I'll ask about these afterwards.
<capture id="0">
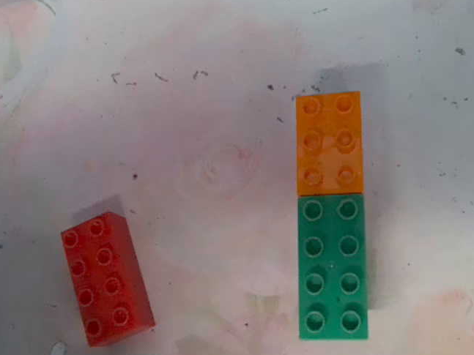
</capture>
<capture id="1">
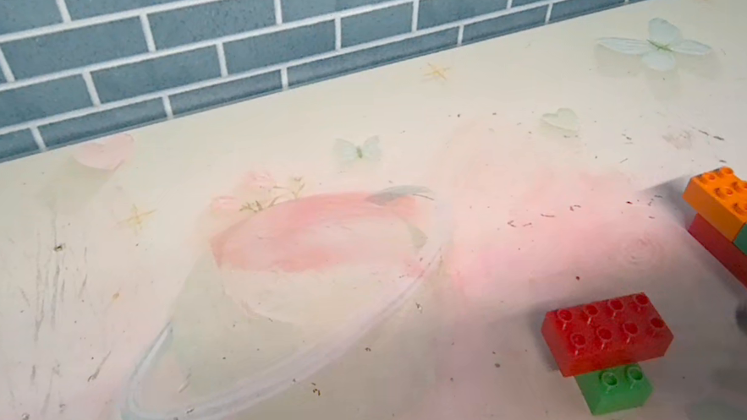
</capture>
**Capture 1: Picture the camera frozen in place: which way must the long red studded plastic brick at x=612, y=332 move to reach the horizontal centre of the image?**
left

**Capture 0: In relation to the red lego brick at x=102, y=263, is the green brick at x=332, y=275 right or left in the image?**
right

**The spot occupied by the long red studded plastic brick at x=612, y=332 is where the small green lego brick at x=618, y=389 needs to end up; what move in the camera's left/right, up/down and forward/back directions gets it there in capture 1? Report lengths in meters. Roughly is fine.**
0.00 left, then 0.03 up, then 0.00 back

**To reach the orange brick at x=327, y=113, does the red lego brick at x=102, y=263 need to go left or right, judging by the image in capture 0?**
right

